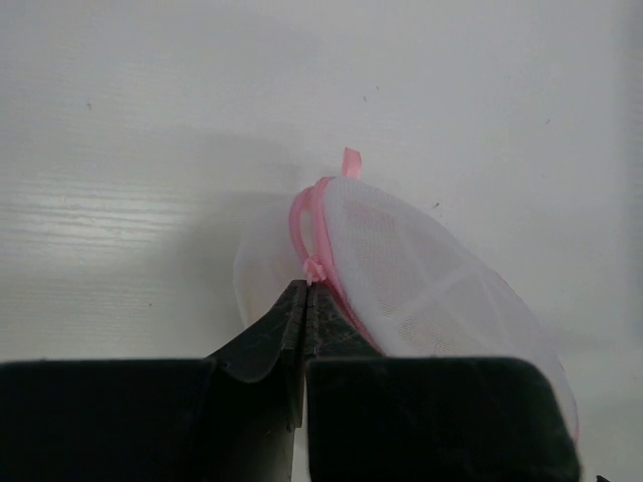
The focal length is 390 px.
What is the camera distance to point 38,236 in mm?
222

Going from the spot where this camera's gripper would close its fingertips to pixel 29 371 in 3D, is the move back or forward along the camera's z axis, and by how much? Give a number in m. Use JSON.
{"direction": "back", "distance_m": 0.116}

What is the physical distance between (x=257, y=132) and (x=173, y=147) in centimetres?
5.5

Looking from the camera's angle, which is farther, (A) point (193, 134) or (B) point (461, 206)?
(B) point (461, 206)

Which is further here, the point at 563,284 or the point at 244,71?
the point at 563,284

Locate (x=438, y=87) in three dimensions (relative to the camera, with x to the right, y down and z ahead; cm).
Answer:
(9.0, -12.5, 30.7)

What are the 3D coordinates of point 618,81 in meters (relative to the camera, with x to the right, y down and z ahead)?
(0.282, -0.158, 0.373)

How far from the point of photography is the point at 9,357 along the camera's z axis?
0.219 metres

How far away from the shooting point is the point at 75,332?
0.229 metres

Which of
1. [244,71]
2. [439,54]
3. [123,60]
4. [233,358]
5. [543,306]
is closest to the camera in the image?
[233,358]

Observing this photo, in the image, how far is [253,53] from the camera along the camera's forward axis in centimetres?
26.0

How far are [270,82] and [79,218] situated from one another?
14.7 cm

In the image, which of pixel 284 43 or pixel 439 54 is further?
pixel 439 54

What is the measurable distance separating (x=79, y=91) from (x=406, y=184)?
0.222 m

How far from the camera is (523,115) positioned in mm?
336

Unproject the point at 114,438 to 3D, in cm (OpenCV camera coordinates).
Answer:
(-1.6, 1.5, 3.0)

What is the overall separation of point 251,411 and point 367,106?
0.889 feet

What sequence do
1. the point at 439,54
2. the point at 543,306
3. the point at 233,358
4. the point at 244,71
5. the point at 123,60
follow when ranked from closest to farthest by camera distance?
the point at 233,358 → the point at 123,60 → the point at 244,71 → the point at 439,54 → the point at 543,306

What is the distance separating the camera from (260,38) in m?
0.262

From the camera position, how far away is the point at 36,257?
0.222 metres

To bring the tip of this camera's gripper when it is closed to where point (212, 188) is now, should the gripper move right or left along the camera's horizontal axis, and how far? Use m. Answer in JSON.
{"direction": "left", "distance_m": 0.066}

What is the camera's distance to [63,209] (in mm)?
226

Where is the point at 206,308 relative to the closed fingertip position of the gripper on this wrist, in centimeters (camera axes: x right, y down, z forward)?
(-7.0, 2.4, 10.4)

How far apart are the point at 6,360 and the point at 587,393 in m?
0.456

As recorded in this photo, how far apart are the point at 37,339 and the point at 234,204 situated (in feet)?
0.452

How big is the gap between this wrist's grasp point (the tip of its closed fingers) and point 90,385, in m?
0.118

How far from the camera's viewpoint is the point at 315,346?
0.084 meters
